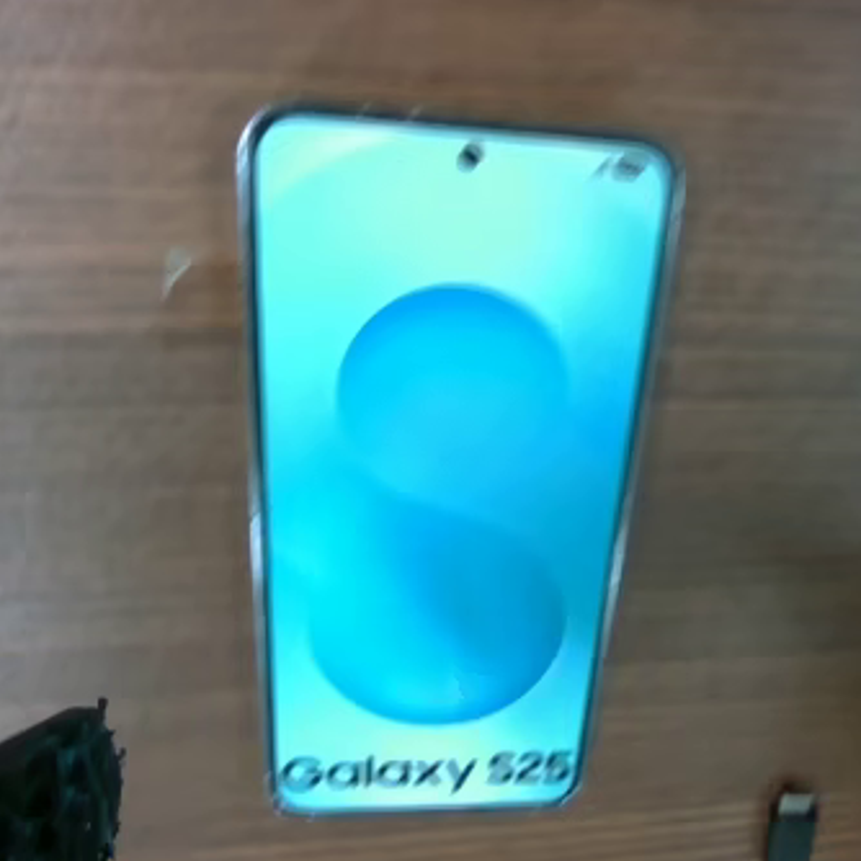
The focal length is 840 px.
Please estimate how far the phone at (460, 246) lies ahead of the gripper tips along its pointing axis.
73 mm along the approach axis.

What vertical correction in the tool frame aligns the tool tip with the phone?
Target offset 43 mm up.

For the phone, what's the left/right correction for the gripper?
Close to 10 mm left.

